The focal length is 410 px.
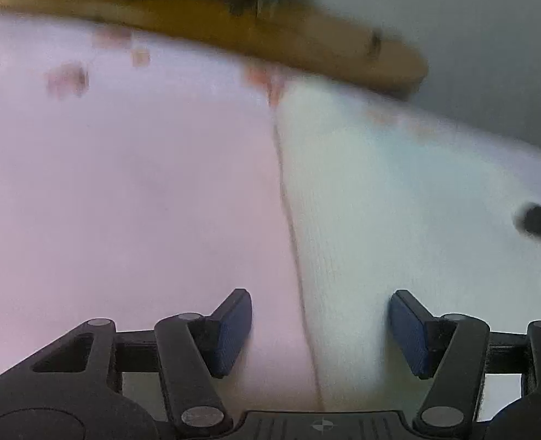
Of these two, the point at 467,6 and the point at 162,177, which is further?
the point at 467,6

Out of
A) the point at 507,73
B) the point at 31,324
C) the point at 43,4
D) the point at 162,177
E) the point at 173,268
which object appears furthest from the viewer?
the point at 507,73

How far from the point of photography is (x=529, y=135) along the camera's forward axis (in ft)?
4.130

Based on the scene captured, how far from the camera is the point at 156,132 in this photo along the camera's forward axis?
0.247 meters

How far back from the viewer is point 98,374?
7.7 centimetres

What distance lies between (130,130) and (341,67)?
554mm

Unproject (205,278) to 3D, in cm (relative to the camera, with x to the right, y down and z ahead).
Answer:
(-2.8, 2.5, 17.4)

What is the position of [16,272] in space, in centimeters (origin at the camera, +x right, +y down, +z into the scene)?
(-10.9, 2.3, 14.9)

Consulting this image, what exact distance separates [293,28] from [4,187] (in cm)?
72.1

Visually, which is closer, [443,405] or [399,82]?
[443,405]

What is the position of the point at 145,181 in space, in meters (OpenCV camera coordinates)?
(-0.067, -0.020, 0.214)

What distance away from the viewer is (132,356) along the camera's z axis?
0.095 m

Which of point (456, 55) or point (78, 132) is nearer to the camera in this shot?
point (78, 132)

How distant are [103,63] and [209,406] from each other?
0.293 m

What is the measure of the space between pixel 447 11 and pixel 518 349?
112.3 centimetres

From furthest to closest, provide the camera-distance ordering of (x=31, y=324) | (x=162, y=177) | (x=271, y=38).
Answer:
(x=271, y=38) > (x=162, y=177) > (x=31, y=324)

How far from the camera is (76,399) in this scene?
6.6 centimetres

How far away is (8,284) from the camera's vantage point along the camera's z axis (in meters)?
0.144

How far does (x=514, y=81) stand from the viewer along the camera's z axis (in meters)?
1.100

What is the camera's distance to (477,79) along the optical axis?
109.3 centimetres

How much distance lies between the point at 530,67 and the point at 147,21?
1.151 meters

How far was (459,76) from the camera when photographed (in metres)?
1.085

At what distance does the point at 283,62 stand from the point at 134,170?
468 millimetres
